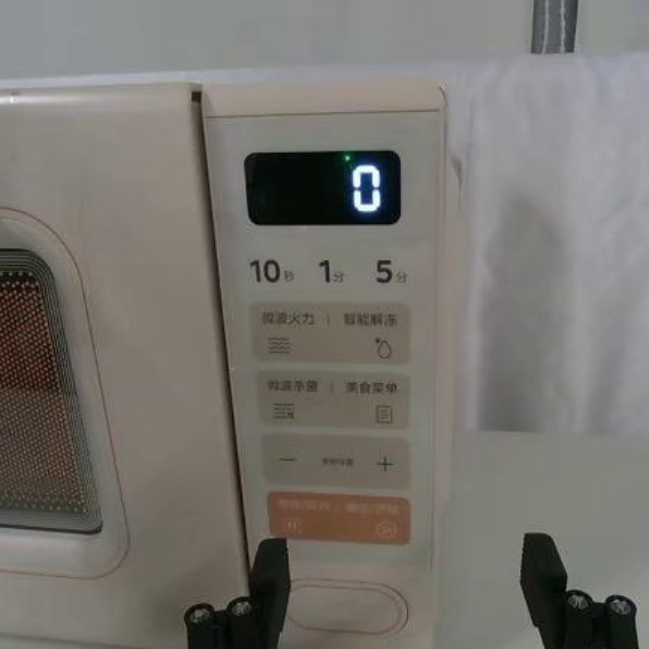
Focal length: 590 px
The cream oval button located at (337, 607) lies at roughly 25.8 cm from the camera.
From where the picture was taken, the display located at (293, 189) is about 19.8 cm away.
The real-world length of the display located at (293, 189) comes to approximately 5.2 cm.
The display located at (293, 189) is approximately 2.3 cm in width.
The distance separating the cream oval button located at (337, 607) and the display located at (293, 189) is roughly 17.8 cm.
